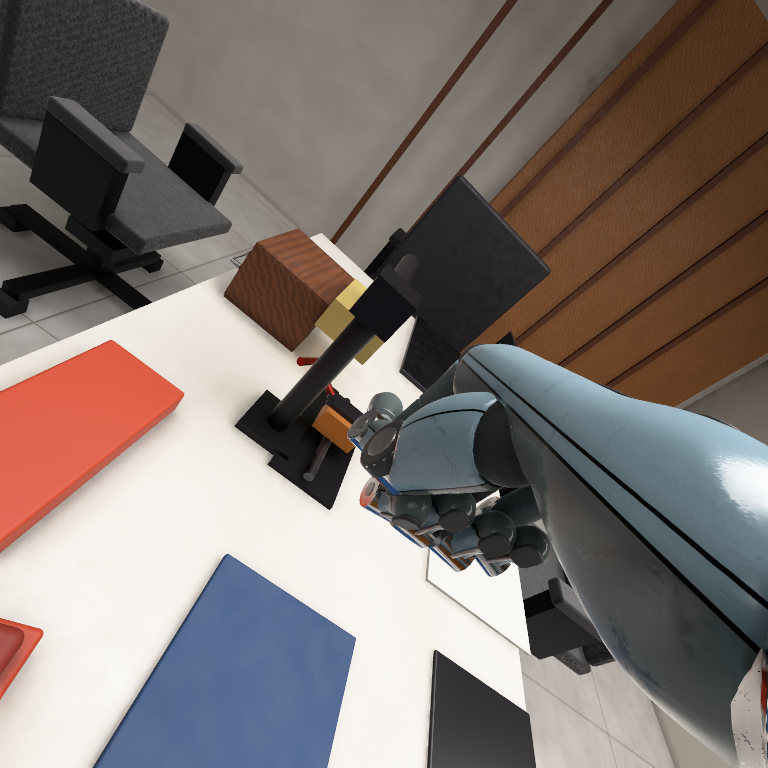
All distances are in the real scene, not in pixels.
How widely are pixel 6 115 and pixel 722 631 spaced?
68.21 inches

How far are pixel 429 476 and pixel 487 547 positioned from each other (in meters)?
0.041

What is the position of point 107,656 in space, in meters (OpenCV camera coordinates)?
(-0.278, 0.274, 0.379)

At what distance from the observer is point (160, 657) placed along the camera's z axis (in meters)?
0.405

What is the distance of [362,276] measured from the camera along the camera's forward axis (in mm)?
1585

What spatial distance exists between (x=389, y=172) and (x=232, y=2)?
162.4cm

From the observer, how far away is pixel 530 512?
0.542 ft

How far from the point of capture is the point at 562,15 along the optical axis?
8.321ft

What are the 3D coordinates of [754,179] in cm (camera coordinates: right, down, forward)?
(255.1, -140.8, 259.9)

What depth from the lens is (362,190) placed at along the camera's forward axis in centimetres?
326.0

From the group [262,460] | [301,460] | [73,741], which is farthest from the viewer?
[301,460]

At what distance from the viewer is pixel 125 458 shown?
0.508 meters

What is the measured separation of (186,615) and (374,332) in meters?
0.424

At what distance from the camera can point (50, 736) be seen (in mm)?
326

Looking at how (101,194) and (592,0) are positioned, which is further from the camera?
(592,0)

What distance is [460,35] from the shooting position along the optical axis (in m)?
2.673

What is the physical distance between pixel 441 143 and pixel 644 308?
6.943 feet

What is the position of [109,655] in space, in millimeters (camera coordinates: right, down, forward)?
(-277, 274, 380)

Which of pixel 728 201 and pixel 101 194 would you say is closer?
pixel 101 194

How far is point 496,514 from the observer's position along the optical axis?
0.139 meters

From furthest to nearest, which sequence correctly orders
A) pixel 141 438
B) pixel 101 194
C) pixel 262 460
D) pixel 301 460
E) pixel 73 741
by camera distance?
pixel 101 194, pixel 301 460, pixel 262 460, pixel 141 438, pixel 73 741

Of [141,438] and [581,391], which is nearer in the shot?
[581,391]

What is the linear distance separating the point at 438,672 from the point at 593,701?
2173mm
